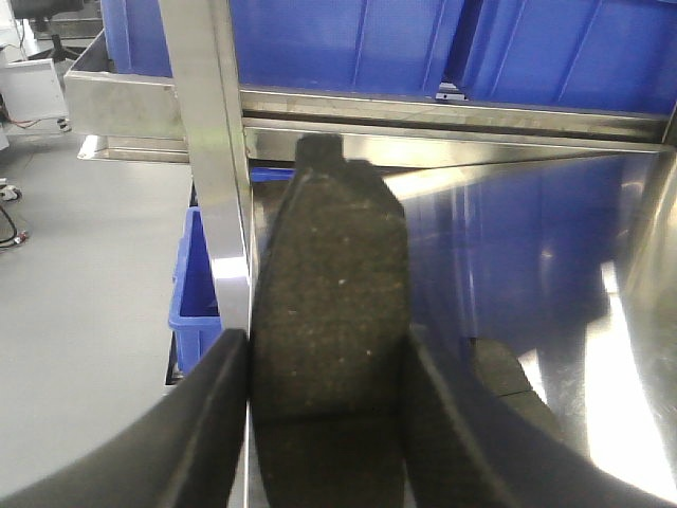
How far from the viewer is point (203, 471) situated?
75mm

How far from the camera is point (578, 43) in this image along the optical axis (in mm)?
683

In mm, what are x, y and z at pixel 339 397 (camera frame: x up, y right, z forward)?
(-35, 2, 110)

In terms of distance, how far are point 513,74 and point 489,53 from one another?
0.047 m

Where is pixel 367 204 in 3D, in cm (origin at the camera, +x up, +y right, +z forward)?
(0.5, 0.8, 10.6)

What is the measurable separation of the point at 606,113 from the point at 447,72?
217 mm

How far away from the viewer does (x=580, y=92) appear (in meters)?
0.724

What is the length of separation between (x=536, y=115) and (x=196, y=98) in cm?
43.0

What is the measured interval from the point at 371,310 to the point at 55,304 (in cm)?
166.8

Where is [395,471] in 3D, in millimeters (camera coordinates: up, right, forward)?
(-52, 15, 114)

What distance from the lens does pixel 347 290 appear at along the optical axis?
0.107 metres

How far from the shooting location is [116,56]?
659mm

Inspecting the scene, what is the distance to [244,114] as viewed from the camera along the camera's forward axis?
625 millimetres

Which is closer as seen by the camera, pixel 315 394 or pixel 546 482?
pixel 546 482

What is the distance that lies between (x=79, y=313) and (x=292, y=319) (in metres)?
1.592

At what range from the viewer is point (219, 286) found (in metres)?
0.698

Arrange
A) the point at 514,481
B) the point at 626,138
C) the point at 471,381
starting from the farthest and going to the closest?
the point at 626,138 > the point at 471,381 > the point at 514,481

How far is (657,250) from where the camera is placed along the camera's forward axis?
0.506 m

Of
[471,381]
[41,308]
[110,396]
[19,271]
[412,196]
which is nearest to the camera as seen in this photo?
[471,381]

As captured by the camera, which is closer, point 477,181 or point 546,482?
point 546,482

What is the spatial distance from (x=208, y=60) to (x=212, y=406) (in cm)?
50.3

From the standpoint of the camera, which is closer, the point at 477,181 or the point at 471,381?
the point at 471,381

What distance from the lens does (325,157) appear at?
111 mm
